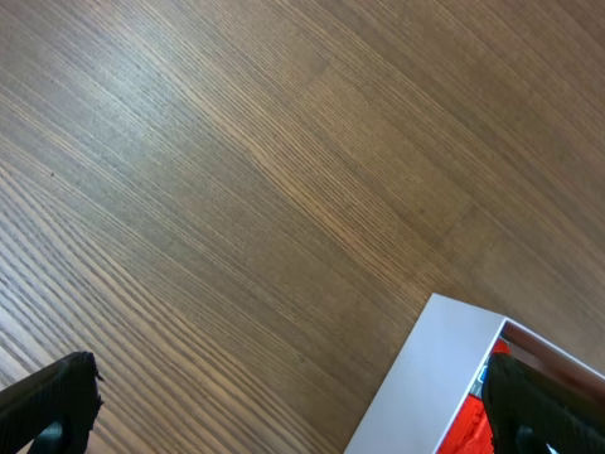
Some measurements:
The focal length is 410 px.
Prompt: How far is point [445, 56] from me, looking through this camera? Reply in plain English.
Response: 13.4 inches from the camera.

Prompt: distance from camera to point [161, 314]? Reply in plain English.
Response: The camera is 11.8 inches from point [161, 314].

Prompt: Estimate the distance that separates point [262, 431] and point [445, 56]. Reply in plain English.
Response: My estimate is 13.2 inches.

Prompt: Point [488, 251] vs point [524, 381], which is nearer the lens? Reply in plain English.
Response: Point [524, 381].

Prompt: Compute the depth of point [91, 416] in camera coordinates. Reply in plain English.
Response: Depth: 3.6 inches.

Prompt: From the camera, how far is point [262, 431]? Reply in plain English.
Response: Estimated at 12.2 inches.

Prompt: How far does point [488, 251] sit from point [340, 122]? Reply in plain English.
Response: It's about 6.4 inches.

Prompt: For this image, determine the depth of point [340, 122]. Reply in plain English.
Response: Close to 12.8 inches.

